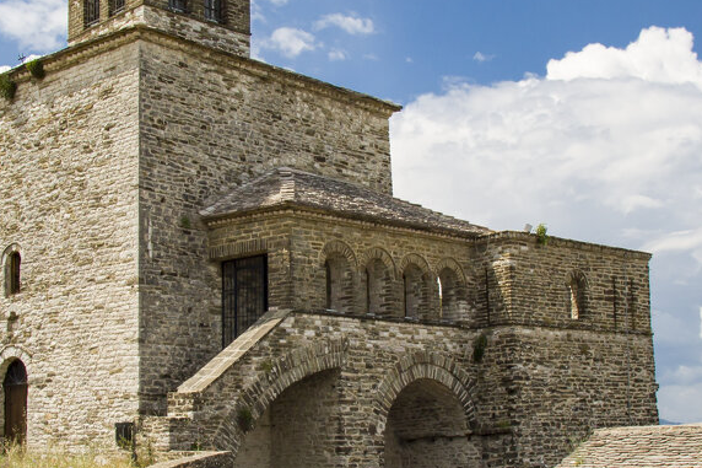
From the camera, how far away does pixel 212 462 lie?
15911 mm

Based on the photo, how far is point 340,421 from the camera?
64.0 feet

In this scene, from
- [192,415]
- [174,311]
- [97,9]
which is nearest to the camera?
[192,415]

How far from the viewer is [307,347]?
757 inches

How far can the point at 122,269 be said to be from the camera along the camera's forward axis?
20.1 meters

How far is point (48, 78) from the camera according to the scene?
73.5ft

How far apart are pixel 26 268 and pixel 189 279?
380 centimetres

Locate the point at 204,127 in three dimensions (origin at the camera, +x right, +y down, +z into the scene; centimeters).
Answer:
(-297, -216, 2180)

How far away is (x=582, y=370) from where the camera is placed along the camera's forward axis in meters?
24.0

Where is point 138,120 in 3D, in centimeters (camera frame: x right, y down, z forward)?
(-406, -215, 2049)

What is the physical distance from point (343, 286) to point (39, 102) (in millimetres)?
7548

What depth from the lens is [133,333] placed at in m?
19.7

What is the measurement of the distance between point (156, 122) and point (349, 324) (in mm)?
5417

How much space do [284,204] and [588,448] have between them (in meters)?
6.80

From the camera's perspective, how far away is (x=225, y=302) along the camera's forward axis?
2124 cm

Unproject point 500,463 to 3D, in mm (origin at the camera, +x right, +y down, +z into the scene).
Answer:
(3022, 4659, 22072)

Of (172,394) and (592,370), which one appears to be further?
(592,370)

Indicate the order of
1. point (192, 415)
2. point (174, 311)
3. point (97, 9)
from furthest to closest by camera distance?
point (97, 9) > point (174, 311) > point (192, 415)

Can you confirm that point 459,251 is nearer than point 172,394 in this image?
No

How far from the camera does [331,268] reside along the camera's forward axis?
21.1 meters

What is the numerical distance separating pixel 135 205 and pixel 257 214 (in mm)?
2270

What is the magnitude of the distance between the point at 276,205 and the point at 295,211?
1.17 ft
